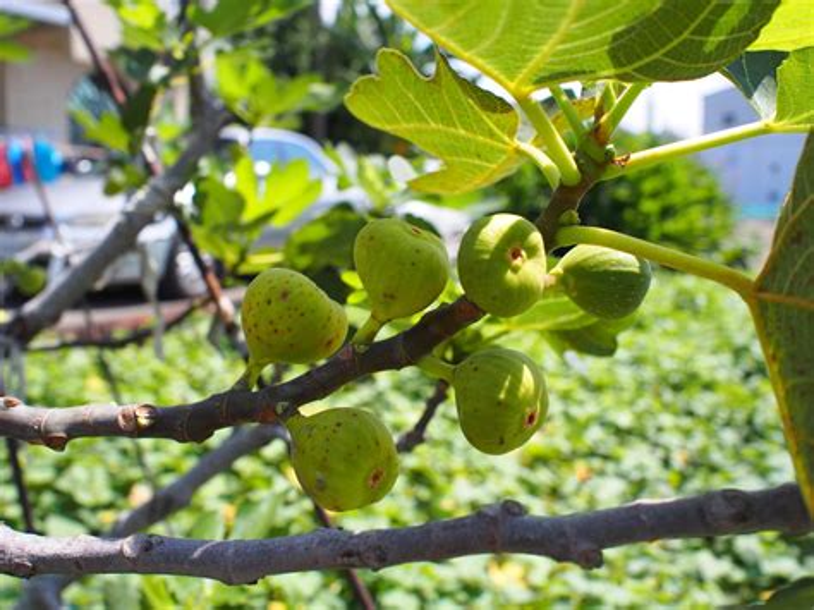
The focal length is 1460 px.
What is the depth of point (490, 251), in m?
0.564
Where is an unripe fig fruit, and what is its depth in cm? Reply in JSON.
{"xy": [344, 457], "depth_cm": 57.6}
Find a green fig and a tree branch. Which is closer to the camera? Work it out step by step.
Green fig: pixel (399, 267), depth ≈ 58.6 cm
Tree branch: pixel (117, 236), depth ≈ 103.0 cm
Depths: 58.6 < 103.0
Answer: green fig
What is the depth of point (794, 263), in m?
0.536
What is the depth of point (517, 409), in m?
0.590
